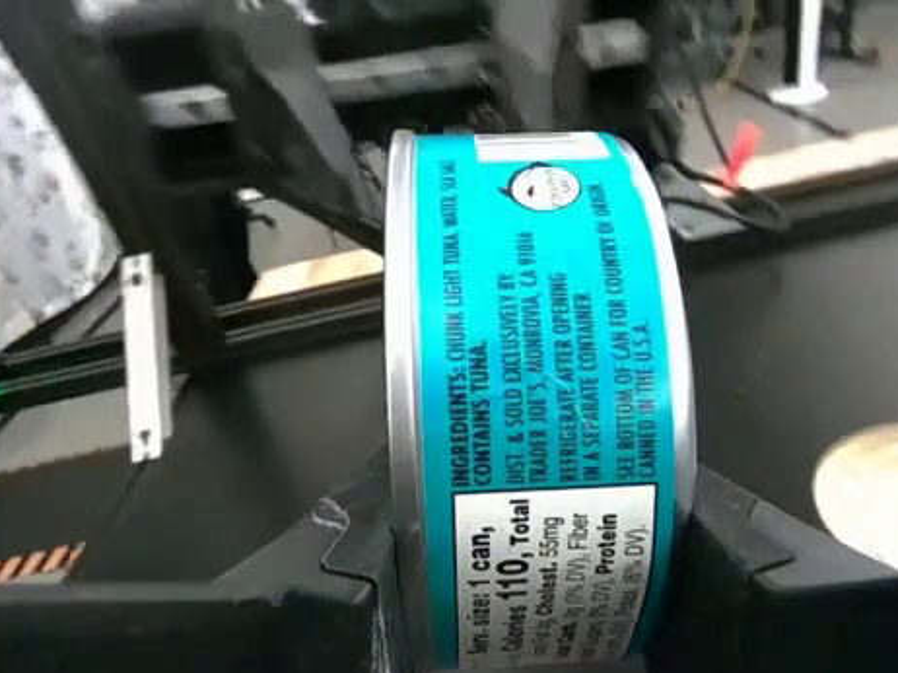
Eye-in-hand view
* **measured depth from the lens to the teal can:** 6.8 cm
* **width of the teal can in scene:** 3.4 cm
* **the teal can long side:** 6.9 cm
